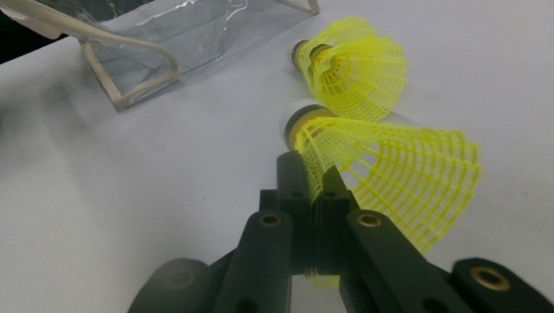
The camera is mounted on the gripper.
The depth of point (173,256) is 0.163 metres.
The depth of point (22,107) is 0.312 metres.
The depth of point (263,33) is 0.322 metres.
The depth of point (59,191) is 0.216 metres.
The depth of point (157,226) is 0.178 metres.
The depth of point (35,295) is 0.163 metres.
